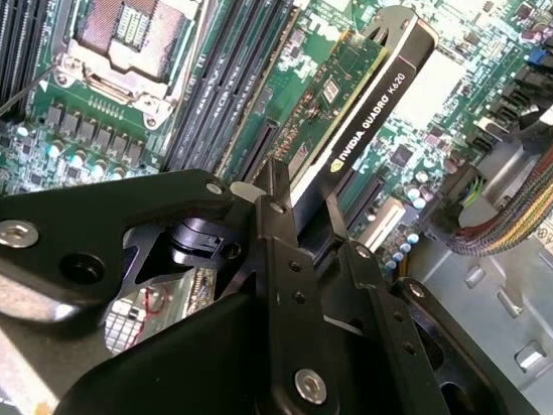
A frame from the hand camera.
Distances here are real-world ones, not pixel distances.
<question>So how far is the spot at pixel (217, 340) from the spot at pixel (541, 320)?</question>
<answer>about 18.5 cm</answer>
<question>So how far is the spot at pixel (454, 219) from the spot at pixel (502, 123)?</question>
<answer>about 7.7 cm</answer>
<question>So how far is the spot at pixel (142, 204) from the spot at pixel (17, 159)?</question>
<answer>about 22.7 cm</answer>
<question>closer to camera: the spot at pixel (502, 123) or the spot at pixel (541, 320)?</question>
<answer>the spot at pixel (541, 320)</answer>
